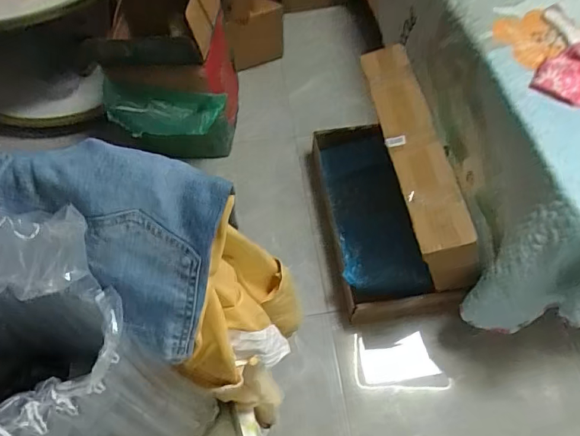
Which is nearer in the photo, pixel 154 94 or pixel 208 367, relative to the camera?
pixel 208 367

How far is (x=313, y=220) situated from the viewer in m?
1.30

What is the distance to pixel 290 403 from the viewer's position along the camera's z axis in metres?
1.08

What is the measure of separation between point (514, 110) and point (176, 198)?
30.20 inches

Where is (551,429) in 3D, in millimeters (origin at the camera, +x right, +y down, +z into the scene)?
(616, 497, 1038)

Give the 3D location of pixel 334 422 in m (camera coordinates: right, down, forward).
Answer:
(0.107, 0.490, 1.060)

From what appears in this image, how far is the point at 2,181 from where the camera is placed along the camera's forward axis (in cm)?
34.1

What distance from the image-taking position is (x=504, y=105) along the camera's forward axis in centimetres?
88.8

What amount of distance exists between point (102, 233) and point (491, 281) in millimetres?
824

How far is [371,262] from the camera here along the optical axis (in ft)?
3.63

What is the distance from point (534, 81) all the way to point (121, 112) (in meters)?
1.05

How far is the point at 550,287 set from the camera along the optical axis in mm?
882

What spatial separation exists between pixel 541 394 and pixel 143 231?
43.79 inches

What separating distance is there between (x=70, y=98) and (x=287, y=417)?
120.6cm

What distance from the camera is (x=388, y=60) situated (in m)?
1.05

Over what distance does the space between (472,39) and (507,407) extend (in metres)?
0.86

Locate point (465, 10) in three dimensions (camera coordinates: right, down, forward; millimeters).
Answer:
(387, -456, 971)

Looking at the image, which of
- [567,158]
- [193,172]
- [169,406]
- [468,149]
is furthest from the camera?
[468,149]

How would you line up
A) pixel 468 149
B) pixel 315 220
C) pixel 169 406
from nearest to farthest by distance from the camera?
pixel 169 406 → pixel 468 149 → pixel 315 220

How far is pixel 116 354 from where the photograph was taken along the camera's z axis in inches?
13.17

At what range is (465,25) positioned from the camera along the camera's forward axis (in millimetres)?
954

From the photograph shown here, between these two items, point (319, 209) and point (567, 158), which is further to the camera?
point (319, 209)

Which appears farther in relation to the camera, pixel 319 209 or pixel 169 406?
pixel 319 209
